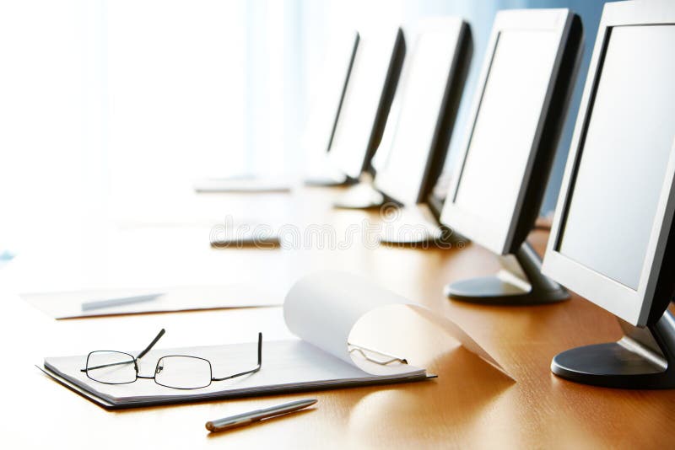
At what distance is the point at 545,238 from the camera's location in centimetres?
211

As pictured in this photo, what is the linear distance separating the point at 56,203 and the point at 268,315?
2.71m

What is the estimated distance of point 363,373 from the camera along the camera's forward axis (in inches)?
41.1

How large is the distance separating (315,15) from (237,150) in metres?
0.73

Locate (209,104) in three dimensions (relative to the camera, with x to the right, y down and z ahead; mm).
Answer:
(-587, -552, 3973)

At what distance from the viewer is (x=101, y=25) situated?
3.79 metres

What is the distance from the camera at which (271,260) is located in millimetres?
1790

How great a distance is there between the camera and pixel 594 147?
46.1 inches

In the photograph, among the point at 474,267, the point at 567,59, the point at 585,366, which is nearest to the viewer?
the point at 585,366

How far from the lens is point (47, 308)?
4.52ft

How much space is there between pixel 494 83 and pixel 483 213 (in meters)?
0.25

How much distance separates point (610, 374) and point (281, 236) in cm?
110

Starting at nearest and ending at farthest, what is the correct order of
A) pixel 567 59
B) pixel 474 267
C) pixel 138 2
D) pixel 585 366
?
1. pixel 585 366
2. pixel 567 59
3. pixel 474 267
4. pixel 138 2

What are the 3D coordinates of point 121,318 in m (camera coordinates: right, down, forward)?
(-0.33, 0.14, 1.34)

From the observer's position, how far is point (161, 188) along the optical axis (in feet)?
9.32

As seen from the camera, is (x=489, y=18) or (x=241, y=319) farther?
(x=489, y=18)

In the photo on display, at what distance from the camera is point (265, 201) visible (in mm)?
2533

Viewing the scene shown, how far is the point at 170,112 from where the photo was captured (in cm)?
392

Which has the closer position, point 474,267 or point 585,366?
point 585,366

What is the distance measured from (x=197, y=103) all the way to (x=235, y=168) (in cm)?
35

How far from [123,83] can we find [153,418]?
3148mm

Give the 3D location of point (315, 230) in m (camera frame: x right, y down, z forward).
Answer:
(-0.05, 0.01, 2.08)

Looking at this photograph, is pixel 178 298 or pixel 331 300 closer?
pixel 331 300
